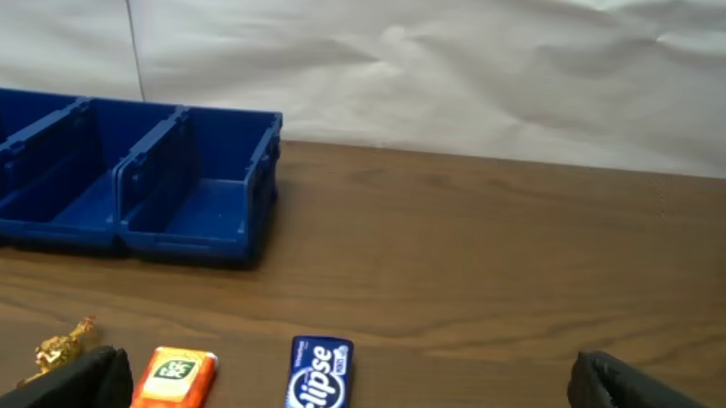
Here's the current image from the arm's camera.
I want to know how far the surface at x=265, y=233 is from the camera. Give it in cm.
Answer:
Close to 43cm.
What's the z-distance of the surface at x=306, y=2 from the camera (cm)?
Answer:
Depth: 52cm.
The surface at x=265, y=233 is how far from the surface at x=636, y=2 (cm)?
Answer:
Best guess: 47cm.
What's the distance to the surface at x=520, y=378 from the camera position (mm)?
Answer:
It's about 314mm away.
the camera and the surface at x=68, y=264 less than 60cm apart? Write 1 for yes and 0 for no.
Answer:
1
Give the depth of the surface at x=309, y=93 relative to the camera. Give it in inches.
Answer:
It's about 23in away.
